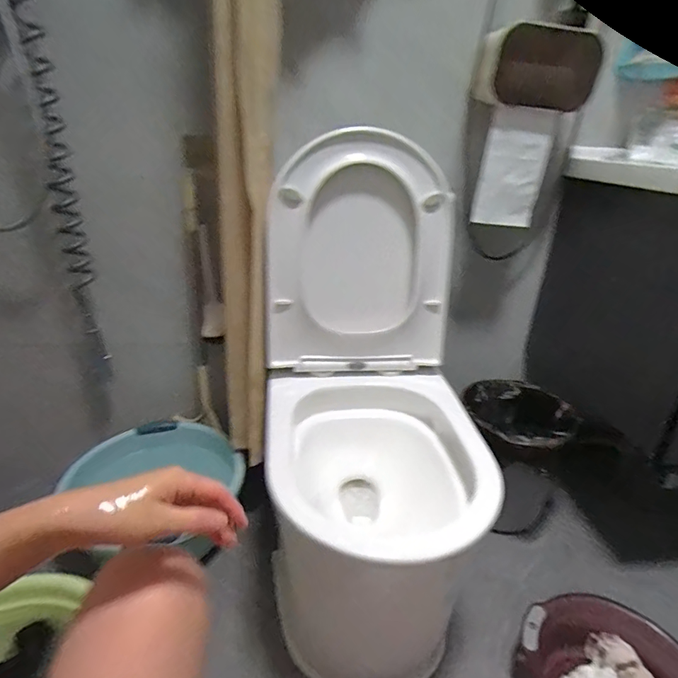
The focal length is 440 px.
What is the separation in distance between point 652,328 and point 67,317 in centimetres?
142.9

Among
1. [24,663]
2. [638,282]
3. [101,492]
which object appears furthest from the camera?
[638,282]

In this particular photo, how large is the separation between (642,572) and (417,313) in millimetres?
753

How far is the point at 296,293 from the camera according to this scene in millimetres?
835

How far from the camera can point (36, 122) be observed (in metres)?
0.89

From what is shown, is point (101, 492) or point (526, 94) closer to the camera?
point (101, 492)

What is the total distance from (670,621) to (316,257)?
998 millimetres

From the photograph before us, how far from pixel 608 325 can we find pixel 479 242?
43.7 cm

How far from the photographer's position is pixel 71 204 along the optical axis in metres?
0.94

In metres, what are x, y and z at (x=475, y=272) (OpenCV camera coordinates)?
(0.335, -0.163, 1.074)

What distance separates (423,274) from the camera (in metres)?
0.85

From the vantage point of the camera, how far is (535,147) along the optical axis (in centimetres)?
88.0

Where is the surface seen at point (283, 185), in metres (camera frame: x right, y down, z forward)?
(-0.099, -0.272, 0.776)

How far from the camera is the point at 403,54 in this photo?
869 millimetres

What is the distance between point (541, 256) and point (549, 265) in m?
0.06

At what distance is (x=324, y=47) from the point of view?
2.675ft

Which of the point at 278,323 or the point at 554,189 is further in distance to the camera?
the point at 554,189

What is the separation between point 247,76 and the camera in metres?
0.67

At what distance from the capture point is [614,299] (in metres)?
1.08

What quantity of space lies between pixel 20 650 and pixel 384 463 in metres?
0.69

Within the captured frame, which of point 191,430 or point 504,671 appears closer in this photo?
point 504,671

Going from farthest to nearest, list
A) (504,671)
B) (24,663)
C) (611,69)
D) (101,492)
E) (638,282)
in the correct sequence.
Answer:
(638,282), (611,69), (504,671), (24,663), (101,492)

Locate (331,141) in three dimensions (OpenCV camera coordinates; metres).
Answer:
(-0.013, -0.352, 0.776)
